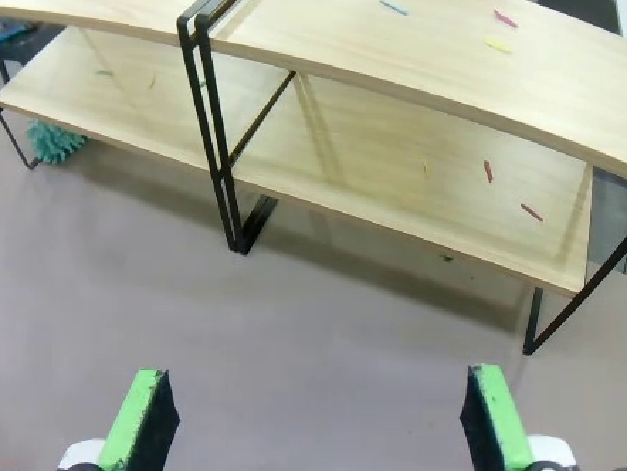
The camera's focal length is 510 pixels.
Which is more close to camera, pixel 614,107 or the teal tuft seen at 57,145?
Pixel 614,107.
Estimate depth: the shelves seen at 424,48.
388 mm.
Work out how far the teal tuft seen at 57,145 is from the shelves seen at 424,48.
624 mm.
i need the depth for pixel 267,56
391 mm.
am i right that pixel 549,58 is further from camera than pixel 124,204
(Y/N)
N.
